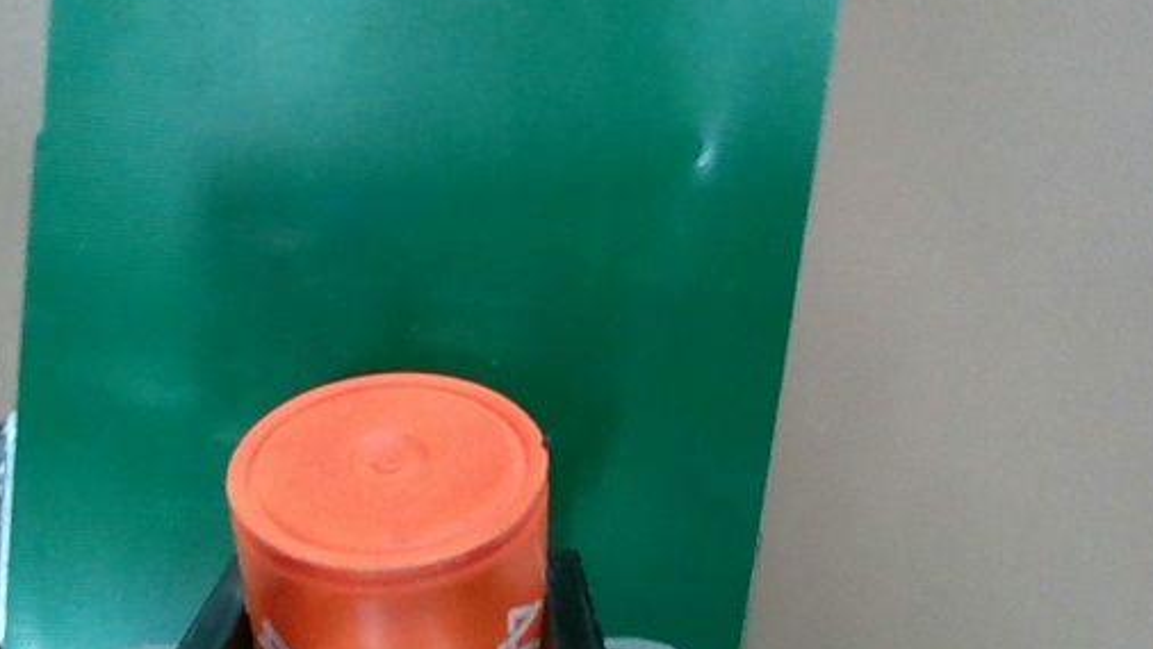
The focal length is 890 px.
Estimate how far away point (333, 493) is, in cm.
11.9
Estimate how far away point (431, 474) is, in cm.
12.1
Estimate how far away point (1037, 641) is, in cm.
26.7
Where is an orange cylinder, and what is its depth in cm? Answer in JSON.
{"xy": [388, 495], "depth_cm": 11.8}
